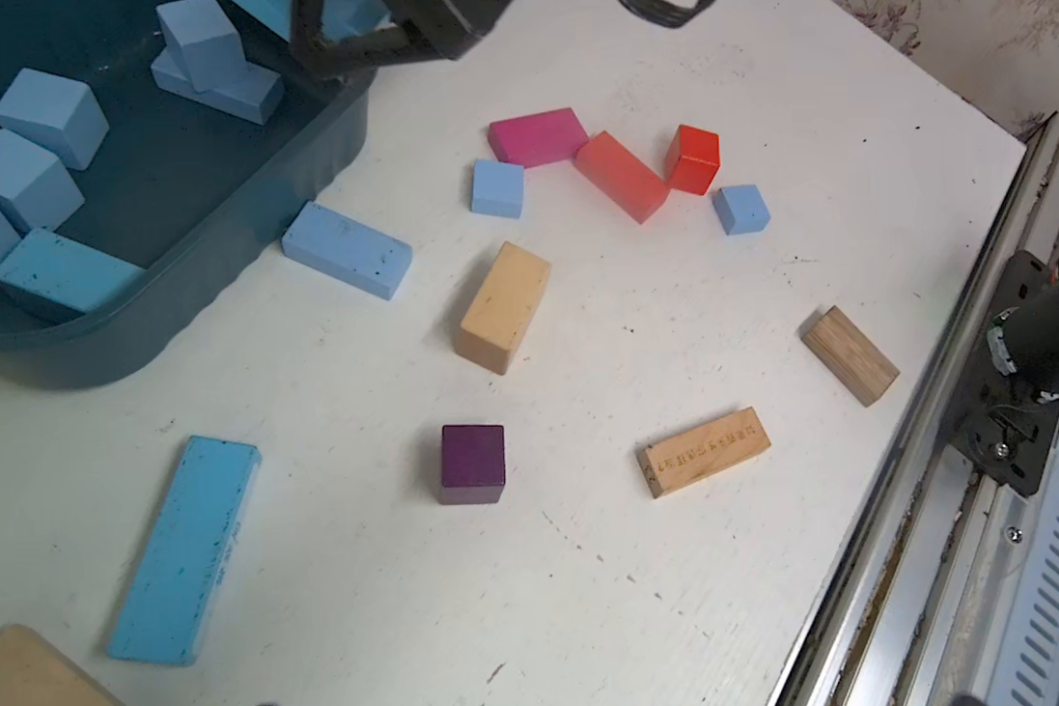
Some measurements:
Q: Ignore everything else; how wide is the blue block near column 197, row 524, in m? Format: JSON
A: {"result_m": 0.032}
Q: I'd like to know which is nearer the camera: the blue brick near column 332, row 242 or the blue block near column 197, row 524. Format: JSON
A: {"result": "blue block"}
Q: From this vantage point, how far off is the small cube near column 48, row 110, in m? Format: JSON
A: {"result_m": 0.320}
